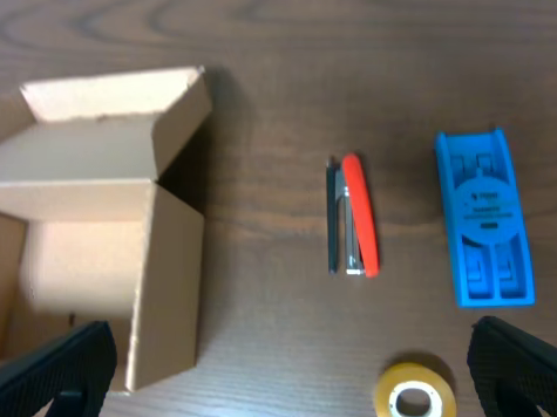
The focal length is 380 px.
- Would you be wrong to say the box at <60, 243> is in neither the centre nor the right of the picture?
- no
- Starting from the centre of the picture, which direction leads toward the yellow tape roll, left or right?
- right
